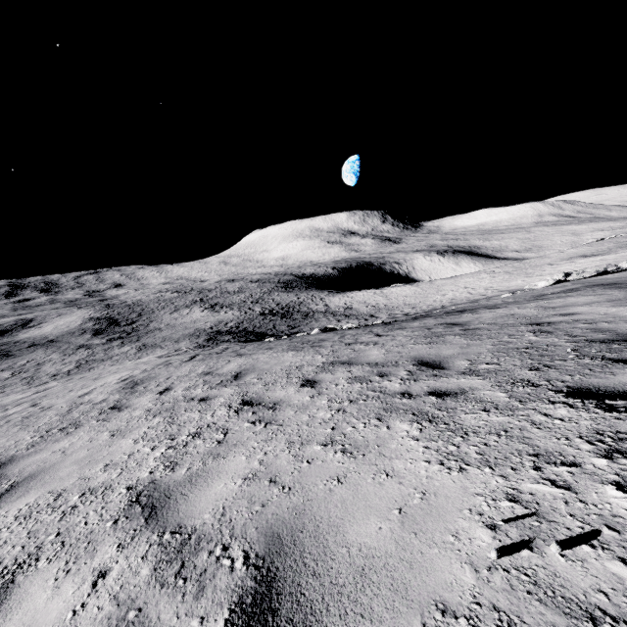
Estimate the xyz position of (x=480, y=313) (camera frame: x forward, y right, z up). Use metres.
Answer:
(9.72, 5.18, 0.02)

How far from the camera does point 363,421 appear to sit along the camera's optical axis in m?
3.39

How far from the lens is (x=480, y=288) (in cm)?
3869

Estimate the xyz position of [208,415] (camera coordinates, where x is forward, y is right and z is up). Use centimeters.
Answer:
(476, -160, -155)

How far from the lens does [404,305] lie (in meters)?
43.8

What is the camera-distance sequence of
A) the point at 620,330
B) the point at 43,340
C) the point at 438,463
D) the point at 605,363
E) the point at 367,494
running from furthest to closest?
the point at 43,340 → the point at 620,330 → the point at 605,363 → the point at 438,463 → the point at 367,494

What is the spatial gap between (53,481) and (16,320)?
89.7m

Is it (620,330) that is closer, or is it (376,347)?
(620,330)

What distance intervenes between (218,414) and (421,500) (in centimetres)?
342

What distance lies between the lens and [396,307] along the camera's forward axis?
4375 cm

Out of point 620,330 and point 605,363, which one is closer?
point 605,363

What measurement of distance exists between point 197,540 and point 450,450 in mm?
1952

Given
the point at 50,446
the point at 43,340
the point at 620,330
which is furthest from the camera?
the point at 43,340

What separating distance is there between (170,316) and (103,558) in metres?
63.5

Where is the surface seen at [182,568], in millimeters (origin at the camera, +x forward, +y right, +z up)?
(1921, -801, -1564)

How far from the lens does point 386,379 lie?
184 inches

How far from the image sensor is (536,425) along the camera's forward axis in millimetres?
2512

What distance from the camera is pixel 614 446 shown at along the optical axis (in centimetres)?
205

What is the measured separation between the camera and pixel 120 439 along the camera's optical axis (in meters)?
4.70

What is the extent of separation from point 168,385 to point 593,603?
8444 millimetres

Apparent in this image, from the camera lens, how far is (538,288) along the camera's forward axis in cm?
1380

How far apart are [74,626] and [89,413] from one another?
647cm

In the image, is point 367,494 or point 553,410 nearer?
point 367,494
